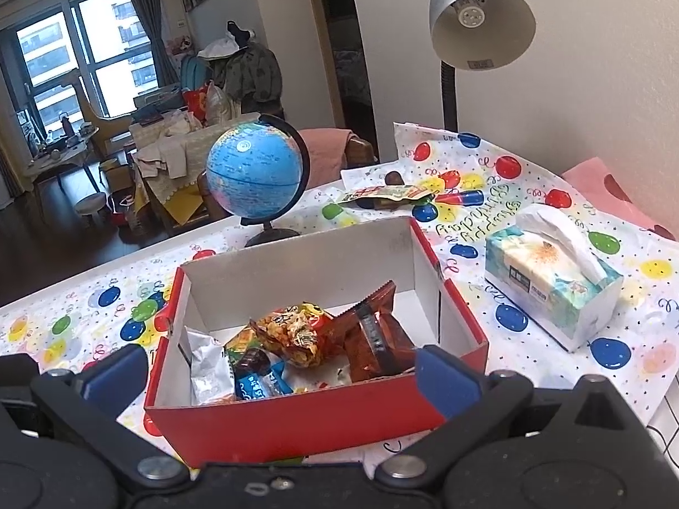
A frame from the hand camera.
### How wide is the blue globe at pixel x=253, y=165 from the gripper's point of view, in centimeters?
13.3 cm

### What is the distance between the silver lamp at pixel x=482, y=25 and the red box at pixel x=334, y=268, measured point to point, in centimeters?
37.3 cm

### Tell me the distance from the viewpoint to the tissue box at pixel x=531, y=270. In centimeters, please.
39.0 cm

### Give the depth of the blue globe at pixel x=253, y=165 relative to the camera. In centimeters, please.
53.7 cm

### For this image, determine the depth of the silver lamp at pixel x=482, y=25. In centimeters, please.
43.2 cm

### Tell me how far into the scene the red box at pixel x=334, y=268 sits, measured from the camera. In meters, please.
0.493 m

